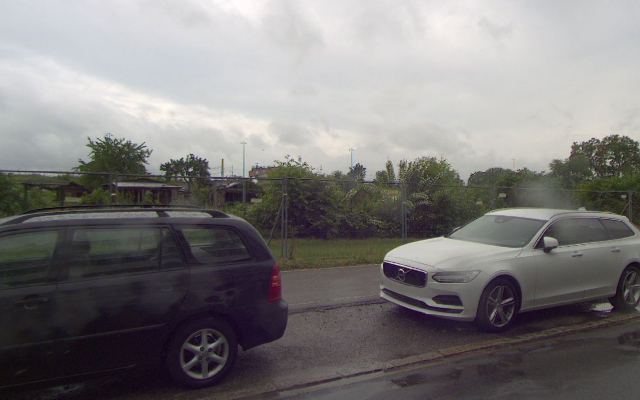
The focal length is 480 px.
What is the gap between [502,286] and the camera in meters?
6.19

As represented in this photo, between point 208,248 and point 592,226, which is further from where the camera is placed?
point 592,226

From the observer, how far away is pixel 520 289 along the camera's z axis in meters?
6.19

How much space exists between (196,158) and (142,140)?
3270 cm

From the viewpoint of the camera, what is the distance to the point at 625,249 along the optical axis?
24.0 feet

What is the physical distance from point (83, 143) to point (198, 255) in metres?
70.1

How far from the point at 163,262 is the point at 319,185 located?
49.6 ft

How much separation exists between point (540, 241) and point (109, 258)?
5343mm

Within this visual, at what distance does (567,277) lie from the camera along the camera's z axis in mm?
6632

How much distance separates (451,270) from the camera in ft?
19.3

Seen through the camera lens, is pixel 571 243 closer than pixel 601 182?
Yes

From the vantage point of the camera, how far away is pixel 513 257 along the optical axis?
617 centimetres

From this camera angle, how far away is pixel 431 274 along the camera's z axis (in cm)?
593

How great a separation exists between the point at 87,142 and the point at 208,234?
68381 mm

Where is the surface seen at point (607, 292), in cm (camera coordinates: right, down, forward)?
(433, 134, 714)

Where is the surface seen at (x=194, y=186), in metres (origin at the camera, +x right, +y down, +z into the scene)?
(-8.78, -0.89, 34.43)

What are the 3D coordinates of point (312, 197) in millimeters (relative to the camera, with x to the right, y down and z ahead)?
(-289, -110, 19182)

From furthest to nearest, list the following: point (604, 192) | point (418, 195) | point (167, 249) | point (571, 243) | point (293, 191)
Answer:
point (604, 192), point (418, 195), point (293, 191), point (571, 243), point (167, 249)

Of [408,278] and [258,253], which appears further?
[408,278]

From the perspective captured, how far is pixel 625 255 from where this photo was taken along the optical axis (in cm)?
725

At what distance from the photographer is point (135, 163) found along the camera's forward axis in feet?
224

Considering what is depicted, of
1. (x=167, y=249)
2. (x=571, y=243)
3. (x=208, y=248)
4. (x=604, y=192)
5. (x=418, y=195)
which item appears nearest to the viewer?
(x=167, y=249)

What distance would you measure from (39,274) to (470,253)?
4.68 metres
